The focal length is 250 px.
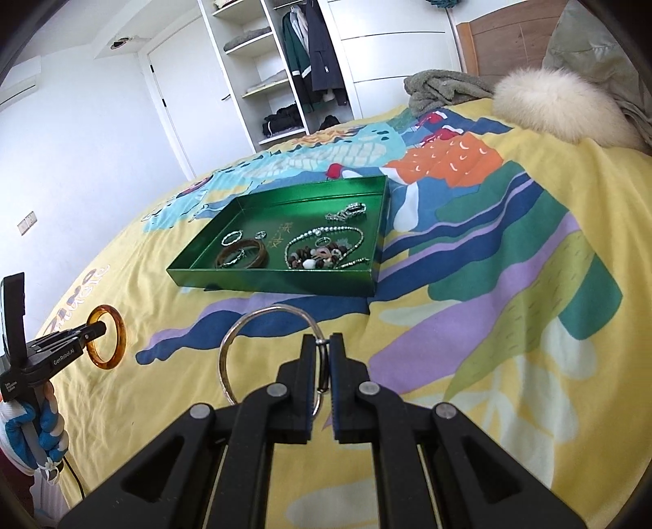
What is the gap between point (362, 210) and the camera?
1.129 ft

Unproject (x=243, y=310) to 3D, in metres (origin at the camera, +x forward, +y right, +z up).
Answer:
(0.269, -0.089, -0.041)

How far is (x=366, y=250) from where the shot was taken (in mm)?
287

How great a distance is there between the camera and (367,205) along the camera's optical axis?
1.190 ft

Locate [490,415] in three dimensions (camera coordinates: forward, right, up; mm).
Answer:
(113, 106, -90)

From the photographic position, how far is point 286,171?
1.901ft

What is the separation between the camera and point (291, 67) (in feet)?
3.851

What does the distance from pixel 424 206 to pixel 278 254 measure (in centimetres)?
20.0

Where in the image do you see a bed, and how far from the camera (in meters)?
(468, 326), 0.170 meters

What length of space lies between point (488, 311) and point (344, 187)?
300mm

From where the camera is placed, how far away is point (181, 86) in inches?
63.18

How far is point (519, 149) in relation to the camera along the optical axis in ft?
0.744

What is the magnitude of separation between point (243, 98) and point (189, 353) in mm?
1755

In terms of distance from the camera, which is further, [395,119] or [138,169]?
[138,169]

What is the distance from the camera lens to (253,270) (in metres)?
0.262

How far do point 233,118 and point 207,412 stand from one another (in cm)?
243.9

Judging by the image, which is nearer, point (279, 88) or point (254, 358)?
point (254, 358)

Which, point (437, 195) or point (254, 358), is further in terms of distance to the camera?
point (437, 195)
